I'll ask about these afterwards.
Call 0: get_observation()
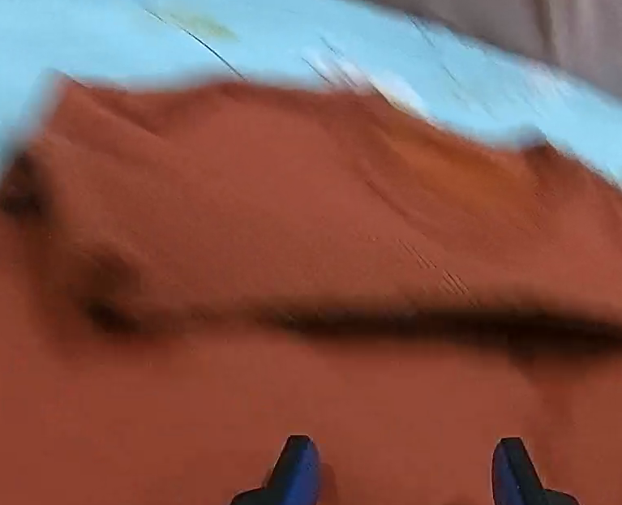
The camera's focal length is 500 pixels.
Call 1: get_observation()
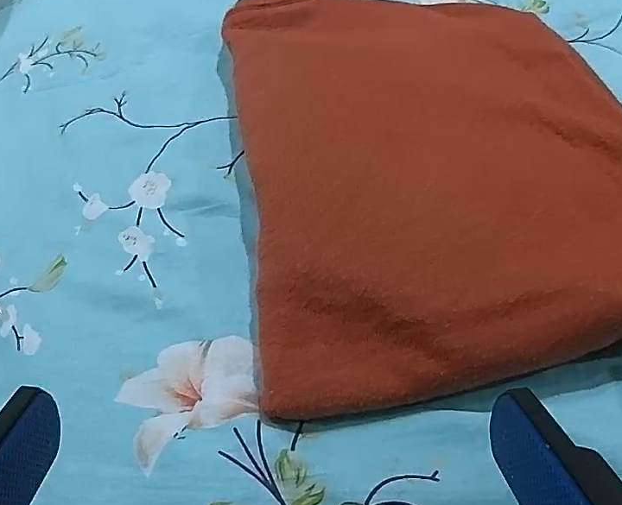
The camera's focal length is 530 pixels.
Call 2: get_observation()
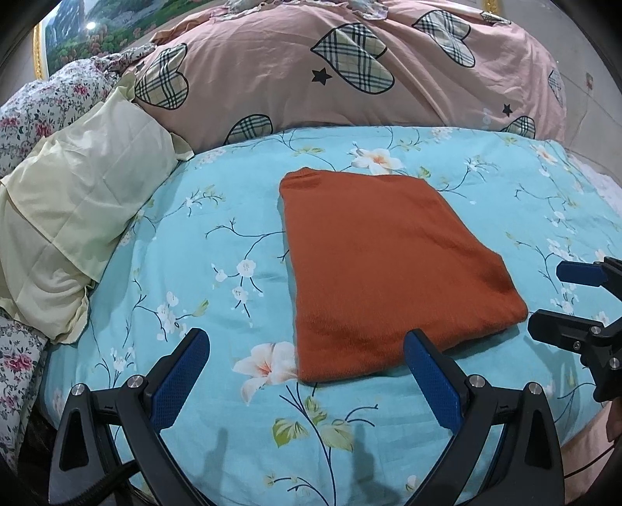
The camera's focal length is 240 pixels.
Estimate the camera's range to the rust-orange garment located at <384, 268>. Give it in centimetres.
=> 23.8
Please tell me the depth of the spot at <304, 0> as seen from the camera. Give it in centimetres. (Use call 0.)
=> 37.5
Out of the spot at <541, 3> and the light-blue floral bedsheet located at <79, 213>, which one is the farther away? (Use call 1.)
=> spot at <541, 3>
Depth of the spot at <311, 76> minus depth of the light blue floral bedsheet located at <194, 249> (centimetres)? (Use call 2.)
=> 8.1
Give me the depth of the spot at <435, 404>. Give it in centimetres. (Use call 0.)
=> 17.3
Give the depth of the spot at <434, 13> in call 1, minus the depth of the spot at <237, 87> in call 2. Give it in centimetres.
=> -8.5
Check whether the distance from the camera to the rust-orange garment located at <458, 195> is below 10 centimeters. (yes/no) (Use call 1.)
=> No.
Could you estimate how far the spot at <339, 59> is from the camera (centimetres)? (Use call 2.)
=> 40.2
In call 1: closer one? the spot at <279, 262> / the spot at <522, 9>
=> spot at <279, 262>
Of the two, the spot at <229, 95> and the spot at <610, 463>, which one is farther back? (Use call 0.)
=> spot at <229, 95>
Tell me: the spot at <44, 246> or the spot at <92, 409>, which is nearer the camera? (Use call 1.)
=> spot at <92, 409>
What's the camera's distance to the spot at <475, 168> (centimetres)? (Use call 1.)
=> 25.4
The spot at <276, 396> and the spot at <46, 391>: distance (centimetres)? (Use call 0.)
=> 7.7
